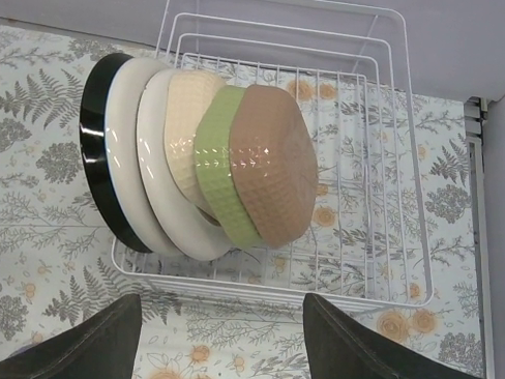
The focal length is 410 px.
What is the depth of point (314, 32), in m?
0.56
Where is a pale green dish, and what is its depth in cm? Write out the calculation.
Location: (211, 138)
Endpoints: (216, 93), (232, 243)
Apparent span = √((232 − 216)² + (243 − 93)²) = 151 px
Real span ≈ 13.8 cm
Depth = focal length × real span ÷ apparent span = 410 × 13.8 ÷ 151 = 37.5 cm
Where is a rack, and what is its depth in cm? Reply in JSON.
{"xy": [361, 254], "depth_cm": 51.8}
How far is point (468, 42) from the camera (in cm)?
54.3
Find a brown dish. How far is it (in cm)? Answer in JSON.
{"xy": [271, 157], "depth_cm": 33.6}
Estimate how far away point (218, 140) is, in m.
0.34
